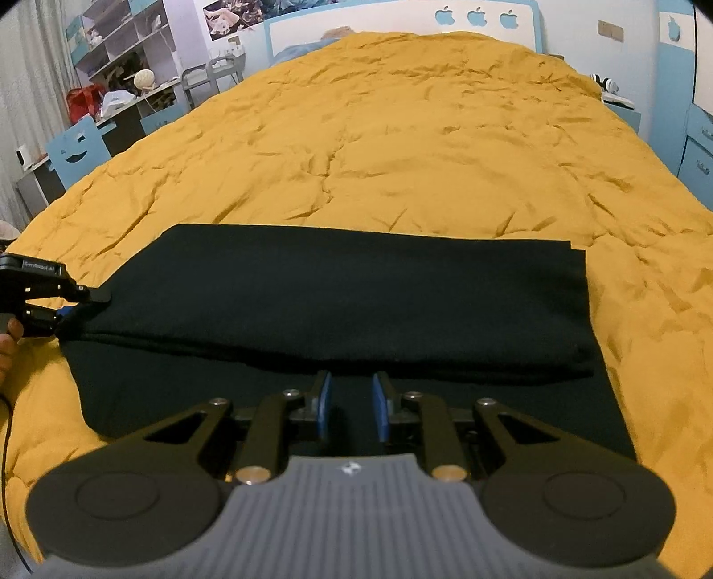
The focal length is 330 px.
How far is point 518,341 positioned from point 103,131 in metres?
2.405

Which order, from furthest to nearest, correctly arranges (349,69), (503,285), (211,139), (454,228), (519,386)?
(349,69) → (211,139) → (454,228) → (503,285) → (519,386)

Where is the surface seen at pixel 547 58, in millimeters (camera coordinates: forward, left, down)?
(890, -772, -949)

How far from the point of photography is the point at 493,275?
0.606ft

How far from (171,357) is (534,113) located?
778 millimetres

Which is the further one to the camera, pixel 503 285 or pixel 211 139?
pixel 211 139

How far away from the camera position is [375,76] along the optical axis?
3.300 ft

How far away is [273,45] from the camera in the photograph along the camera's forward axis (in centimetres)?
151.3

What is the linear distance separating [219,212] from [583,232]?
0.431 meters

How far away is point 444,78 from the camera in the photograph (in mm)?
869

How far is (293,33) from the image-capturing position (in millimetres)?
1436

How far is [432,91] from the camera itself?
2.507 ft

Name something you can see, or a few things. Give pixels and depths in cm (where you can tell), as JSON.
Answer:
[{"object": "black pants", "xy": [356, 290]}, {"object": "yellow bedspread", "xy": [401, 147], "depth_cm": 46.3}]

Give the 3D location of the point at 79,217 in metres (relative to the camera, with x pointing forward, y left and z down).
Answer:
(0.547, 0.614, -0.182)

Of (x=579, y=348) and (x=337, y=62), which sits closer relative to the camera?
(x=579, y=348)

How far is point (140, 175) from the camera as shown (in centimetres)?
62.7

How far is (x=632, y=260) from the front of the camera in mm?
219

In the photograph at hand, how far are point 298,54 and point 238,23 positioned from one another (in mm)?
774
